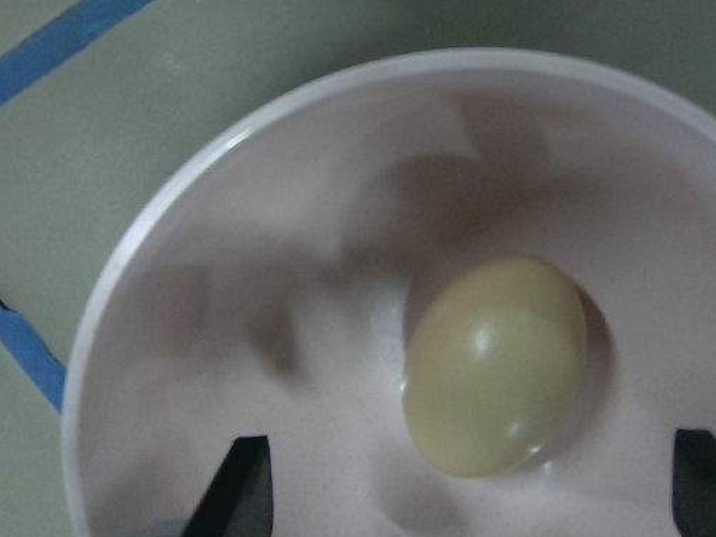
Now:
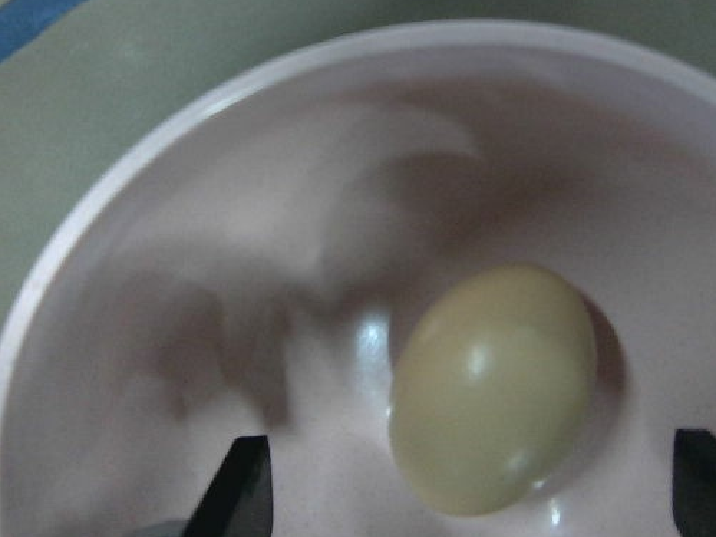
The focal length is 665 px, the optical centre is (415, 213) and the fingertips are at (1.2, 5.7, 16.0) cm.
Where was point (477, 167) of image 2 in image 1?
[480, 168]
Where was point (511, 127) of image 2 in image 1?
[511, 134]
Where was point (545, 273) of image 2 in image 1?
[542, 263]
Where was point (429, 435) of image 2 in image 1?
[440, 401]
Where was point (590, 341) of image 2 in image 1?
[581, 324]
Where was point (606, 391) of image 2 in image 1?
[594, 368]
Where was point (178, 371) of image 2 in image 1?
[217, 349]
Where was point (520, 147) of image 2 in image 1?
[518, 151]
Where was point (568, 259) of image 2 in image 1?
[562, 251]
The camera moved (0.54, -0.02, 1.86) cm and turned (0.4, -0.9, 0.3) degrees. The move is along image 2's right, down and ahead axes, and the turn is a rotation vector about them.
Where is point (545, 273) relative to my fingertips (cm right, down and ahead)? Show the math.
In image 1: (542, 263)
Lens distortion: small
With the camera's turn undone = (542, 263) rotated by (-0.4, 0.9, -0.3) degrees = (553, 267)
Disparity in x = 553 - 545 = 8 px, too small to triangulate
Depth by eye ≈ 14.8 cm
Right of the camera = (x - centre x) × depth / focal length = (545 - 415) × 14.8 / 665 = 2.9 cm
Down from the camera = (y - centre y) × depth / focal length = (273 - 213) × 14.8 / 665 = 1.3 cm
Offset = (right, down, depth) - fingertips = (2.9, 1.3, 14.8) - (1.2, 5.7, 16.0) = (1.7, -4.4, -1.2) cm
Between the fingers? no
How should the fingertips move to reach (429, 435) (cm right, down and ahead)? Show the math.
In image 1: (440, 401)
Lens distortion: small
With the camera's turn undone = (440, 401) rotated by (-0.4, 0.9, -0.3) degrees = (452, 406)
Disparity in y = 406 - 435 = -29 px
Pixels from centre = 406 - 213 = 193 px
Depth = (focal length × move down - pixels from centre × move ahead) / disparity = (665 × (-0.02) - 193 × 1.86) / (-29) = (-13.3 - 358.98) / (-29) = -372.28 / (-29) = 12.8 cm
Right of the camera = (x - centre x) × depth / focal length = (429 - 415) × 12.8 / 665 = 0.3 cm
Down from the camera = (y - centre y) × depth / focal length = (435 - 213) × 12.8 / 665 = 4.3 cm
Offset = (right, down, depth) - fingertips = (0.3, 4.3, 12.8) - (1.2, 5.7, 16.0) = (-0.9, -1.4, -3.2) cm
Between the fingers? no
